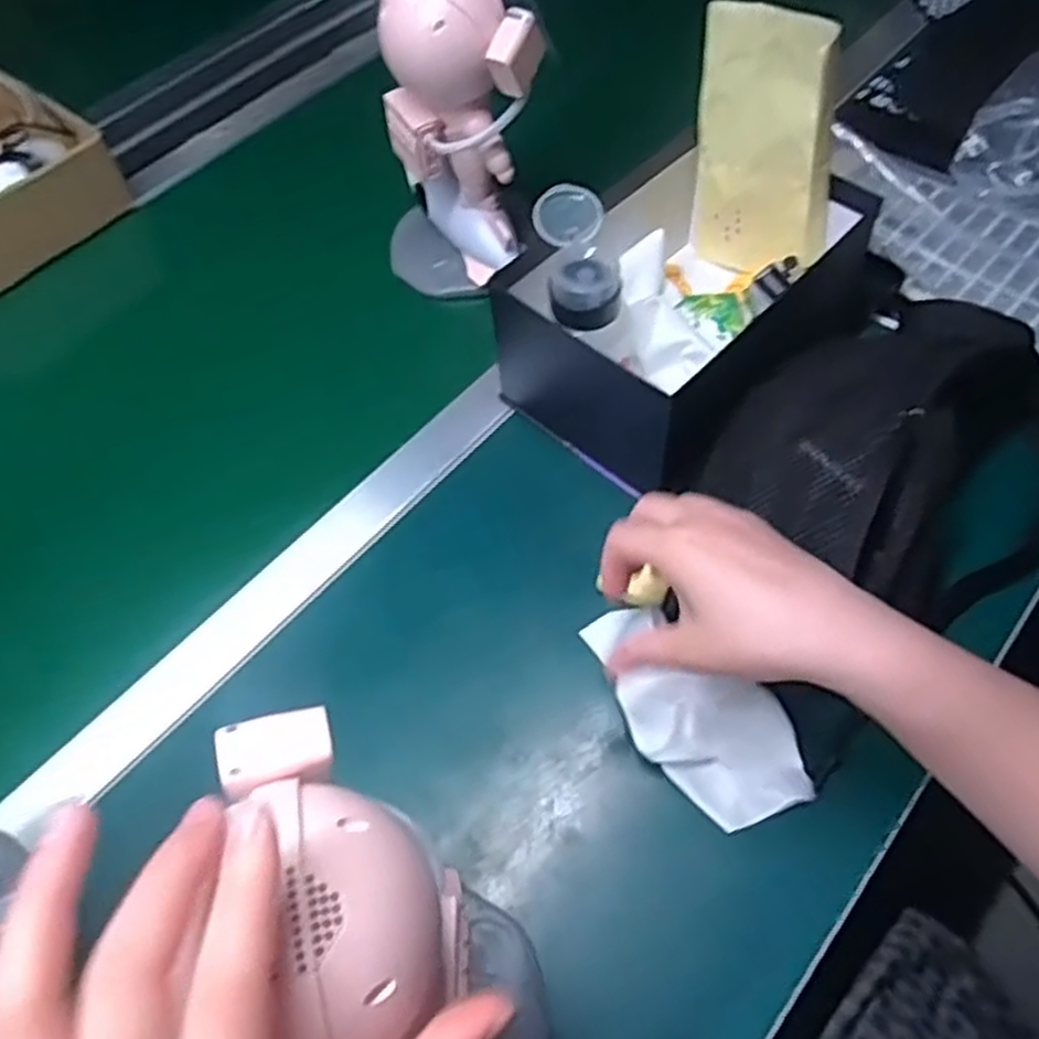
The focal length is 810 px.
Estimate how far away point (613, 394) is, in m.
0.509
